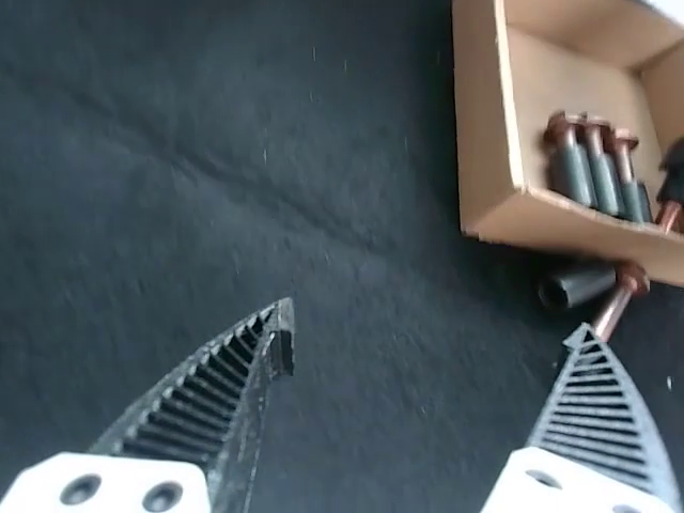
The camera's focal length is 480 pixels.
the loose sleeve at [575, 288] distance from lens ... 20 cm
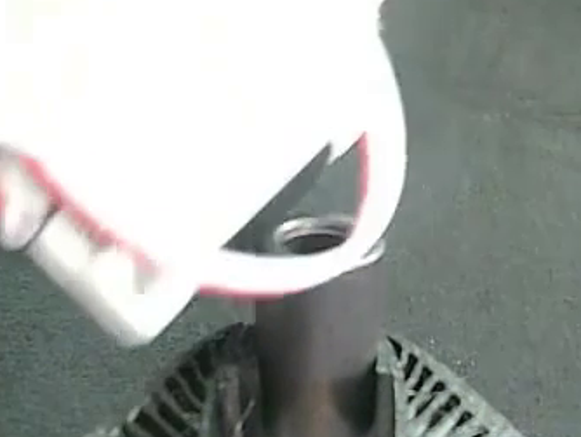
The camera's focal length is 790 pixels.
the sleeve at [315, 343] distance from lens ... 12 cm
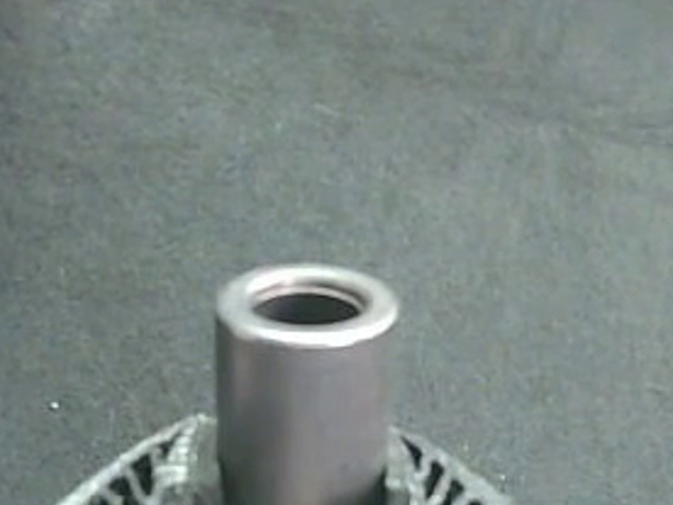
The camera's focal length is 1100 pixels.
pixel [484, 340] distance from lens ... 28 cm
